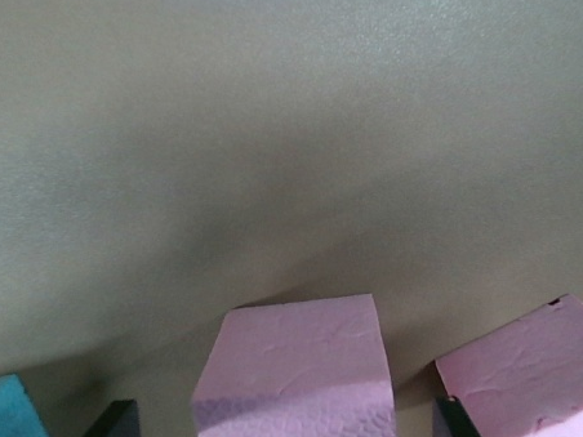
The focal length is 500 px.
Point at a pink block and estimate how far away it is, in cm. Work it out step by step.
Location: (293, 404)
Opposite edges: (198, 429), (393, 411)
Size in pixels = sqrt((393 - 198)^2 + (429 - 411)^2) = 196 px
True size ≈ 5.7 cm
Distance from the camera = focal length * true size / size in pixels = 500 * 5.7 / 196 = 14.5 cm
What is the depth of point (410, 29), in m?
0.173
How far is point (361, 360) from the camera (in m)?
0.154
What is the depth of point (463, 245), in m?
0.196
